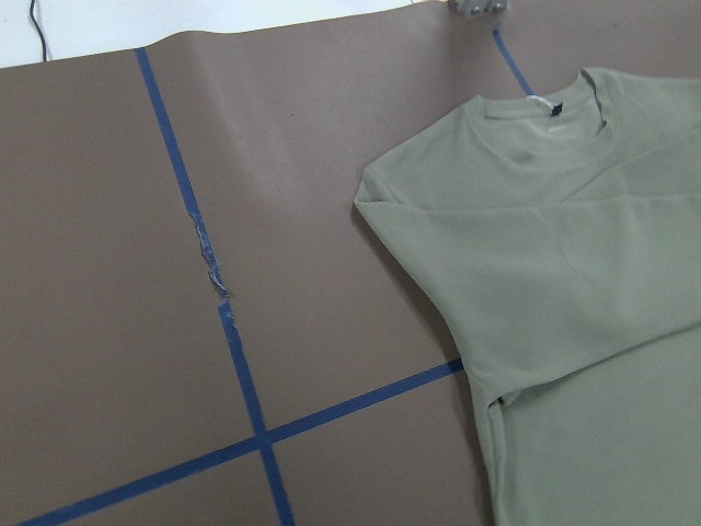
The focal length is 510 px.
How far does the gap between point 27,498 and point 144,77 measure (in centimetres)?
36.6

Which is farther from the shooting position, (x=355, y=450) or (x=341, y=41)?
(x=341, y=41)

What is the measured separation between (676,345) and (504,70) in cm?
36.6

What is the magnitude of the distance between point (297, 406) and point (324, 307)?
8.6 cm

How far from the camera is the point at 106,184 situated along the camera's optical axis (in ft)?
1.421

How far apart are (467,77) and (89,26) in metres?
0.460

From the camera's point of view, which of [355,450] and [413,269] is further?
[413,269]

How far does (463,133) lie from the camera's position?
1.846 ft

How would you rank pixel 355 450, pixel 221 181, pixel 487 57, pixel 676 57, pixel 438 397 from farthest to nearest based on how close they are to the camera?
pixel 676 57 → pixel 487 57 → pixel 221 181 → pixel 438 397 → pixel 355 450

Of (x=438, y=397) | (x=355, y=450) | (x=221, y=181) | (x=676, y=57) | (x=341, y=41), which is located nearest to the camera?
(x=355, y=450)

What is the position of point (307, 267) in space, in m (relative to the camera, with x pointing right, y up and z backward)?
(-0.039, -0.002, -0.450)

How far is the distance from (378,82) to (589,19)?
0.372 meters

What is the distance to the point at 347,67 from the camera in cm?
55.9

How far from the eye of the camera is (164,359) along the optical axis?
15.31 inches

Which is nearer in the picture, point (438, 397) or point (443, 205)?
point (438, 397)

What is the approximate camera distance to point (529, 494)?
41.9 centimetres

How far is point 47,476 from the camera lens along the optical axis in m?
0.339

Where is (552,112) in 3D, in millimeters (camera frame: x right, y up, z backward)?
(244, 186, -616)

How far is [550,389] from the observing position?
46.1 cm

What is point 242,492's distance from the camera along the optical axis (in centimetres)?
36.7

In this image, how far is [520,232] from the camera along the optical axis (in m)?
0.527

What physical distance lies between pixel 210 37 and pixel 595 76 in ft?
1.592

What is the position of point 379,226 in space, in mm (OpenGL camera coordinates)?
(27, 38, -486)
